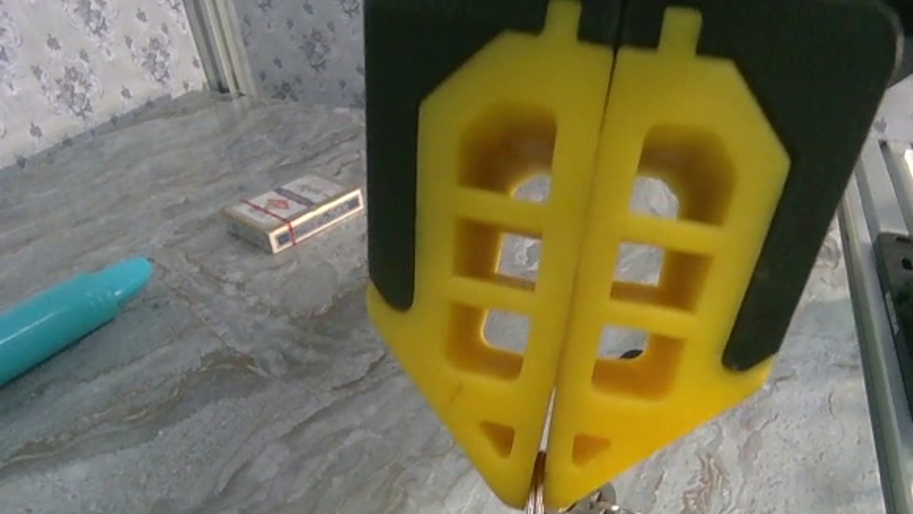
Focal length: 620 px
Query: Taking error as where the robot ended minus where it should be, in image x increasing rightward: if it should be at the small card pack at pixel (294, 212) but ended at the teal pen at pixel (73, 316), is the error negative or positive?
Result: Negative
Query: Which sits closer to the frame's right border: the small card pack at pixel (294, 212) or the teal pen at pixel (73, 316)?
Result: The small card pack
